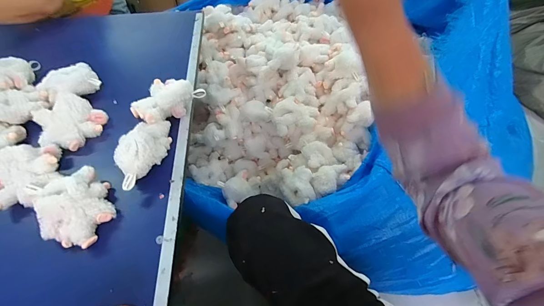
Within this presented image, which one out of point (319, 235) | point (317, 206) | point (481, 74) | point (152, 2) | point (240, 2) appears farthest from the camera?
point (152, 2)

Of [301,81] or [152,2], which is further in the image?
[152,2]

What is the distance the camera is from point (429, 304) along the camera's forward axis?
0.865m

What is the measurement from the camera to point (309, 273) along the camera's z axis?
493 millimetres

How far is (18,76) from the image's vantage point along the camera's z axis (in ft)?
1.942

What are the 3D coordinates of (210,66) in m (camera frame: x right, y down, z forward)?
(-0.197, -0.276, 0.905)

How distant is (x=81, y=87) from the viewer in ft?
1.918

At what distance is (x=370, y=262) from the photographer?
702 millimetres

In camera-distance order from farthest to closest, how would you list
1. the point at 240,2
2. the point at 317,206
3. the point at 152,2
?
the point at 152,2 → the point at 240,2 → the point at 317,206

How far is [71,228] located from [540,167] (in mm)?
1469

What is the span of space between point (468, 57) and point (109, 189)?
3.016 ft

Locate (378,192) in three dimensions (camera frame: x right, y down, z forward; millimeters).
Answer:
(239, 89, 639)

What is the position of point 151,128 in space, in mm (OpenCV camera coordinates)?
(-213, -43, 499)

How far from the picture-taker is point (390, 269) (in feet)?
2.347

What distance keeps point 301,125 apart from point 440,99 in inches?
19.76

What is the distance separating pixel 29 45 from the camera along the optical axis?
0.734 metres

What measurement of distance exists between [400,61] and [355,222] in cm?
45.1

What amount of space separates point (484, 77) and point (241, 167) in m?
0.716

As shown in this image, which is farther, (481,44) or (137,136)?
(481,44)

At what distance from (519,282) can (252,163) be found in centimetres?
69.9

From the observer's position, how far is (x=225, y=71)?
89.1cm

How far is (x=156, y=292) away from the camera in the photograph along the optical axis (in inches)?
15.77

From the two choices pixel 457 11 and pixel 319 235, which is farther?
pixel 457 11
